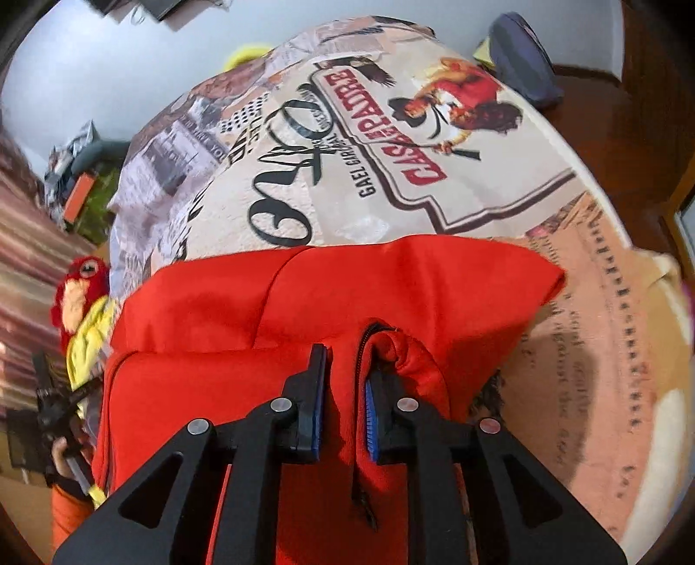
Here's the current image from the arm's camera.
The camera sees the bedspread seen at (434, 152) at a depth of 22cm.
Taking depth into account, the black zipper seen at (361, 348) and the bedspread seen at (434, 152) are 20cm apart.
Taking depth into account, the point at (284, 438) and the red garment seen at (304, 296) are 8cm apart.
The camera's distance to the black zipper seen at (361, 348) comes out to 10cm.
